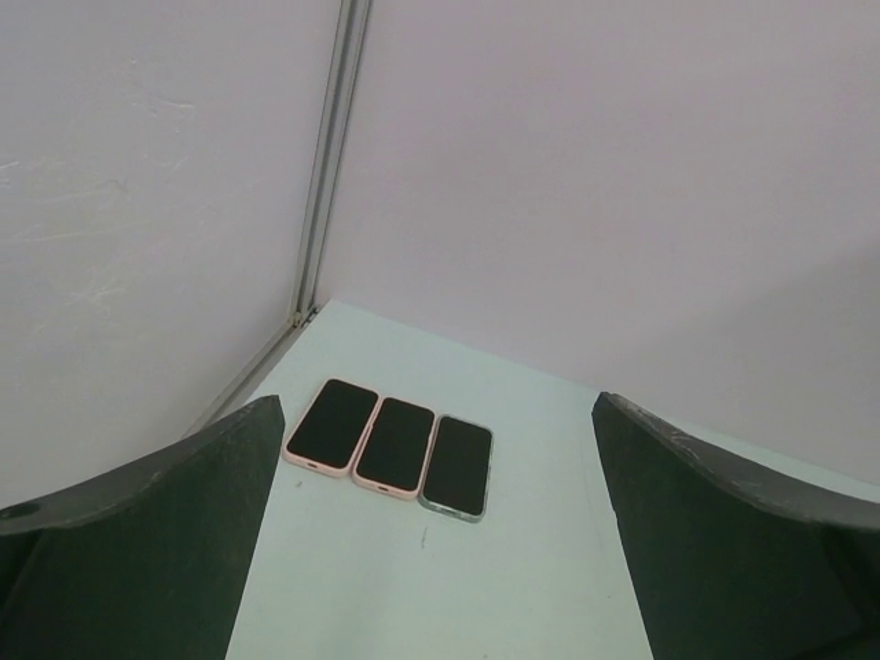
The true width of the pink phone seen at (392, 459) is 7.4 cm.
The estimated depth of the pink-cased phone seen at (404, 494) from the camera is 57.6 cm.
